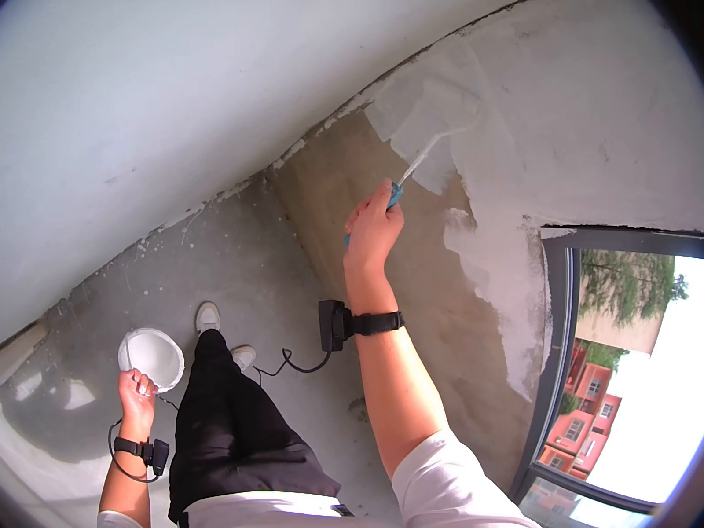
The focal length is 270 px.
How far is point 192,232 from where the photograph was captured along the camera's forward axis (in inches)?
36.42

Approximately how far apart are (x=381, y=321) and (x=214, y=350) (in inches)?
33.35

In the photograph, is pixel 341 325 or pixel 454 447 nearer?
pixel 454 447

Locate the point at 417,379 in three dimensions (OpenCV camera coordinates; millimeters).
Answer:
(82, 140, 304)

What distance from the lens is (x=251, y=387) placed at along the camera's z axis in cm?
75.4

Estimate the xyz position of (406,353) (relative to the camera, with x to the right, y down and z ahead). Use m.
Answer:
(0.070, 0.111, 0.320)

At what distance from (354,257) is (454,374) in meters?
0.597

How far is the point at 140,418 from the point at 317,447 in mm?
1243

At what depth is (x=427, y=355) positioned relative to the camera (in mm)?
786

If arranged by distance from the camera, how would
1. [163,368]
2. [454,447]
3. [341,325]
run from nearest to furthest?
[454,447] < [341,325] < [163,368]

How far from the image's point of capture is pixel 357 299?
342 millimetres

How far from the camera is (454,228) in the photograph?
1.611 feet

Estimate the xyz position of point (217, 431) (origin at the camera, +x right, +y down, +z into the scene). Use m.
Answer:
(-0.327, 0.424, 0.522)

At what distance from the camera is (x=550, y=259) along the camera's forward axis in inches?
13.52

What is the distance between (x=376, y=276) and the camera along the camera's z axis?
1.095 feet

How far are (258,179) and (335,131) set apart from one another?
0.552 m

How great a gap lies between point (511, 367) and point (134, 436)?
2.544ft

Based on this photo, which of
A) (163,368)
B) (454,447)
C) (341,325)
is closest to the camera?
(454,447)

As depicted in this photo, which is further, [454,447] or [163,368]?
[163,368]

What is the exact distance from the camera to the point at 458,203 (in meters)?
0.452

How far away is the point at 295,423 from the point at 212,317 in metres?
0.732

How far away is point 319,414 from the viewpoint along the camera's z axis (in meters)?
1.251

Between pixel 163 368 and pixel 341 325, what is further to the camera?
pixel 163 368
